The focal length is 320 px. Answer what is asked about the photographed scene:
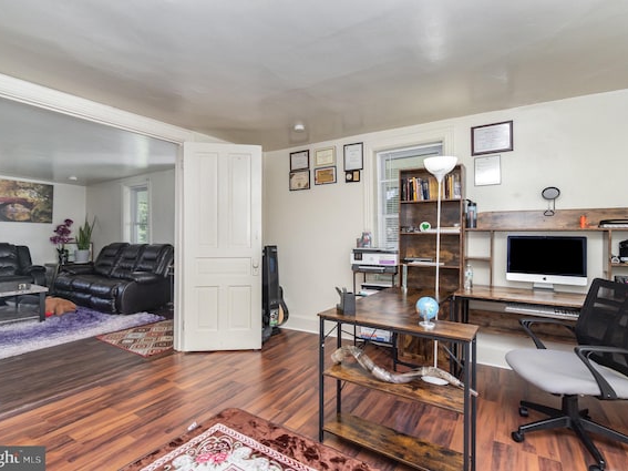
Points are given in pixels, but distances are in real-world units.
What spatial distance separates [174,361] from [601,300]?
137 inches

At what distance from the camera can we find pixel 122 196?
6853mm

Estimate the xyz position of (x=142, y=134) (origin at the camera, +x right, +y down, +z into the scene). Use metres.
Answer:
(-1.69, -0.99, 3.25)

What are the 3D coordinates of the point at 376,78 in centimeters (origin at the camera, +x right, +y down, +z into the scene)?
(46, -117, 240)

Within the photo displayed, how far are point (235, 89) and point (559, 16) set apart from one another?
83.9 inches

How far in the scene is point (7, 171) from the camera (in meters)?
6.17

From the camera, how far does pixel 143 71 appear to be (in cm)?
233

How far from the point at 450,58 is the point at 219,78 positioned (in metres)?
1.62

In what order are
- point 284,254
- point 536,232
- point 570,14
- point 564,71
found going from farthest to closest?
point 284,254 > point 536,232 > point 564,71 > point 570,14

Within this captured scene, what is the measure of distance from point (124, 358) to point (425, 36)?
371 centimetres

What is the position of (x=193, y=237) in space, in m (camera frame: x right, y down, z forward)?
(-1.25, 0.02, 3.42)

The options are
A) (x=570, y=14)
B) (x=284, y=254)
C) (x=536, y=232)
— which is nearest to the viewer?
(x=570, y=14)

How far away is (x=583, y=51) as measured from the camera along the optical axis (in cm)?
199

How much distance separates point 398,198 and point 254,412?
99.3 inches

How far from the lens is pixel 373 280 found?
3.74 metres

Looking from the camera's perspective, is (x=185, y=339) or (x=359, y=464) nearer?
(x=359, y=464)

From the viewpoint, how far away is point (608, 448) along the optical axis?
184cm

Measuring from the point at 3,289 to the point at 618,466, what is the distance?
6257mm

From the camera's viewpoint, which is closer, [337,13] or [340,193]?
[337,13]

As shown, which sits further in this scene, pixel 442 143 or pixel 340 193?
pixel 340 193

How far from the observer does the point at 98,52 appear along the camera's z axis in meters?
2.09

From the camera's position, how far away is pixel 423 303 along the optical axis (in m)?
1.74

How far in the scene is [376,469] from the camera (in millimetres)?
1682
